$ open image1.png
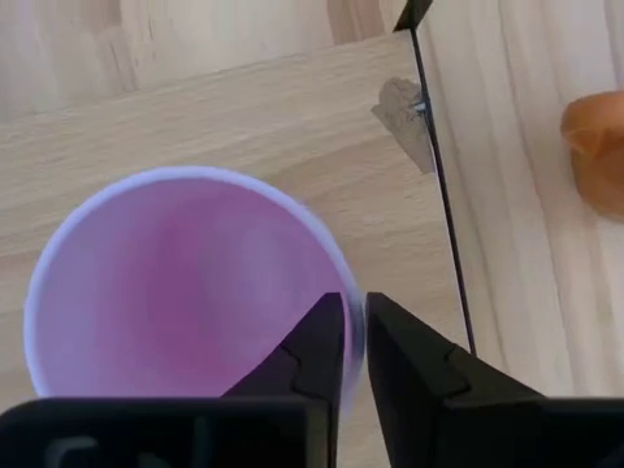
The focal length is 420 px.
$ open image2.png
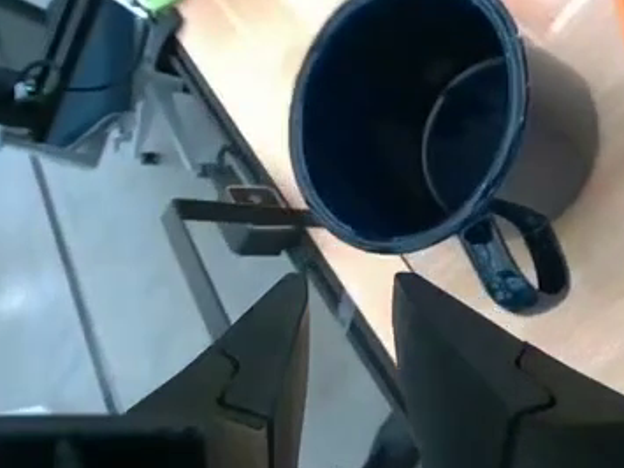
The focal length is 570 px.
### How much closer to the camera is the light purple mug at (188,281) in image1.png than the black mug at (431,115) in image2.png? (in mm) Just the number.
122

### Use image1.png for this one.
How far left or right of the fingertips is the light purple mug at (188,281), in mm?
left 59

